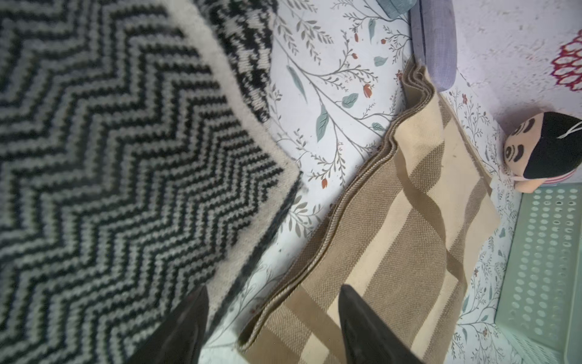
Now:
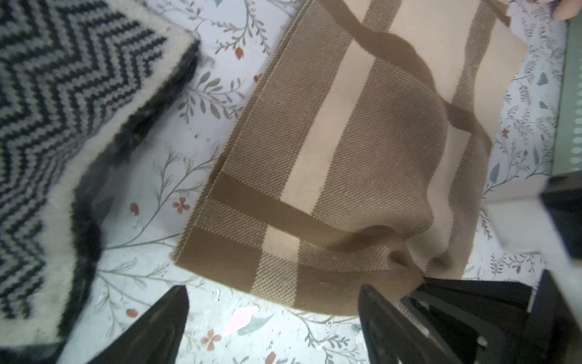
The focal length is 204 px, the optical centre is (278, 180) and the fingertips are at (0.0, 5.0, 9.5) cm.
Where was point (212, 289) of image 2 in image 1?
out of view
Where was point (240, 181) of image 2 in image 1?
[308, 292]
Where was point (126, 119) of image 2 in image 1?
[251, 250]
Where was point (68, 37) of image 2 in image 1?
[221, 166]
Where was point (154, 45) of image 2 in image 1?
[273, 174]
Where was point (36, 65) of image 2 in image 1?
[192, 189]
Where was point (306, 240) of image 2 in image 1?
[332, 353]
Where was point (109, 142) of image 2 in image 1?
[237, 273]
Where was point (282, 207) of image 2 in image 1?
[326, 319]
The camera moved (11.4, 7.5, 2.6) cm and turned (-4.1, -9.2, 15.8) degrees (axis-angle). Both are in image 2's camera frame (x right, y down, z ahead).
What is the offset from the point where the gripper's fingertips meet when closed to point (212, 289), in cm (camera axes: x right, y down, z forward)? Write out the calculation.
In image 1: out of view, so can't triangulate
Depth by eye ≈ 16.0 cm
Right of the camera ≈ -5.1 cm
Down from the camera ≈ 8.0 cm
From the fingertips = (right, down, depth) − fingertips = (-5.1, 8.0, 16.0) − (0.0, 5.0, 9.5) = (-5.1, 3.0, 6.5) cm
Between the fingers? no
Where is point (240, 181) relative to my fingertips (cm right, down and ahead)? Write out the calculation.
In image 1: (308, 292)
Lens distortion: small
Corrected for the turn = (308, 292) rotated by (4.1, 9.2, -15.8) degrees = (369, 262)
Shift in x = 369 − 240 = 129 px
Pixels from centre = 369 − 278 = 91 px
Depth = (focal length × move right − pixels from centre × move ahead) / shift = (204 × 11.4 − 91 × 2.6) / 129 = (2325.6 − 236.6) / 129 = 2089 / 129 = 16.2 cm
Right of the camera = (x − centre x) × depth / focal length = (240 − 278) × 16.2 / 204 = -3.0 cm
Down from the camera = (y − centre y) × depth / focal length = (181 − 180) × 16.2 / 204 = 0.1 cm
From the fingertips = (right, down, depth) − fingertips = (-3.0, 0.1, 16.2) − (0.0, 5.0, 9.5) = (-3.0, -4.9, 6.7) cm
Between the fingers? no
